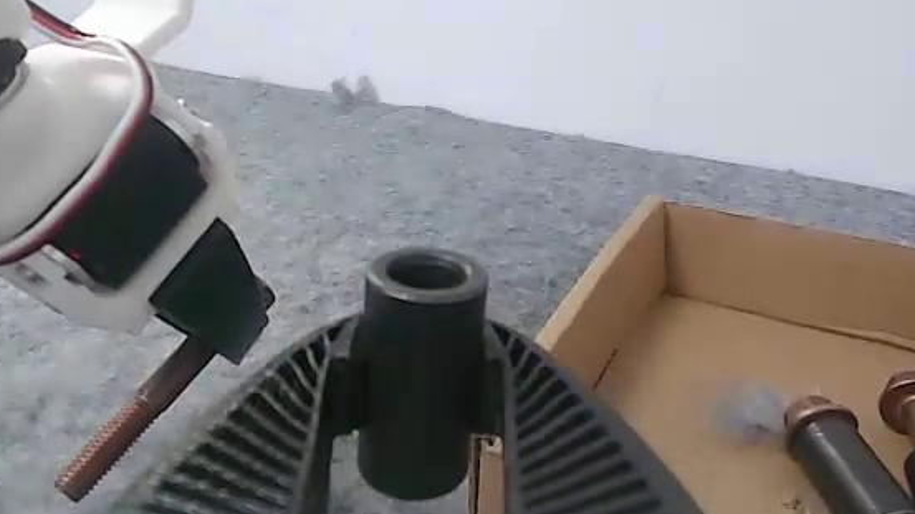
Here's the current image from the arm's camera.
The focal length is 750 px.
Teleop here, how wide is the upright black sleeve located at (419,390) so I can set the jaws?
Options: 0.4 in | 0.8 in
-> 0.8 in
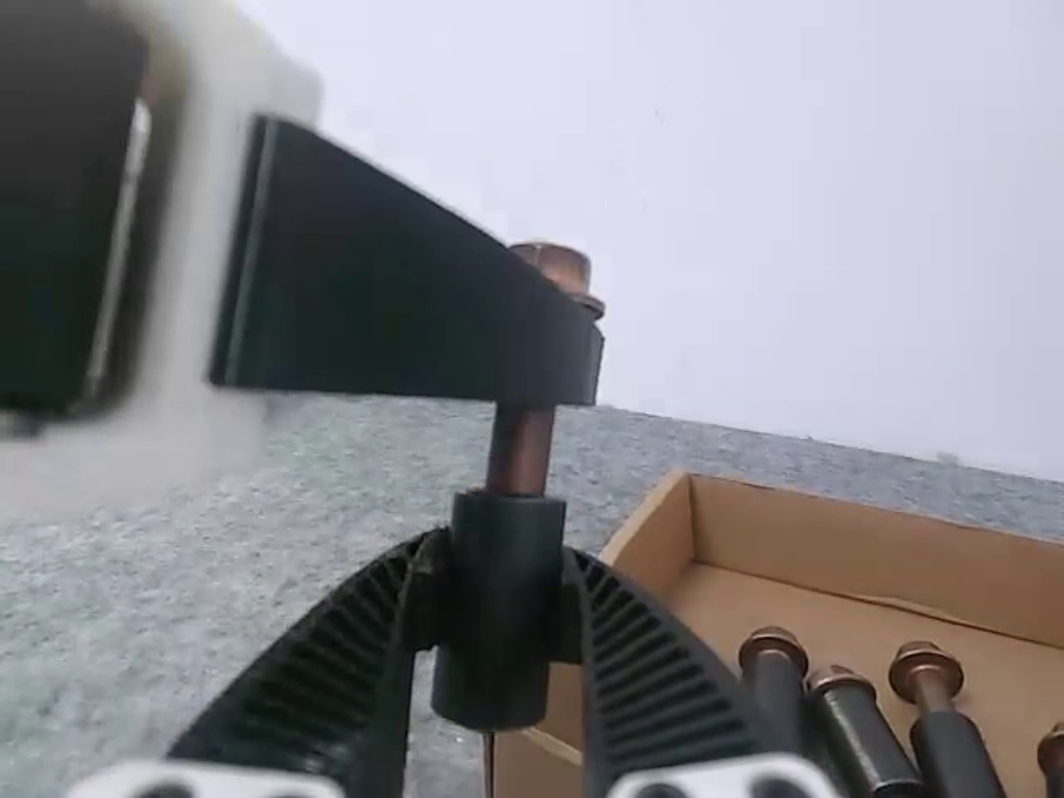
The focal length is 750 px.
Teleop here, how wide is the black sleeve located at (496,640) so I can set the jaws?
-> 0.7 in
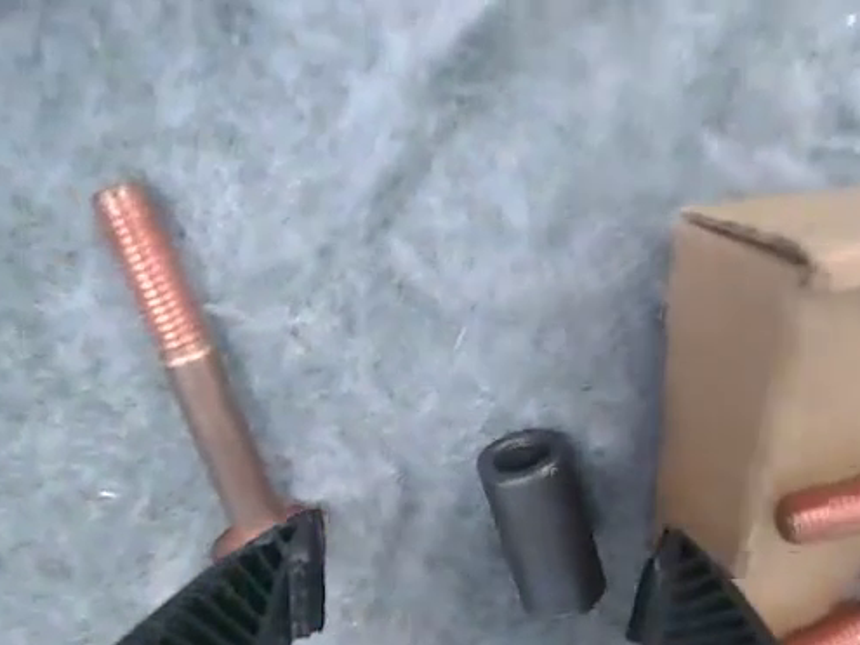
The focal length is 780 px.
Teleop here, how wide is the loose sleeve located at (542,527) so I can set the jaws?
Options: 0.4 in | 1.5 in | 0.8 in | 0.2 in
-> 0.8 in
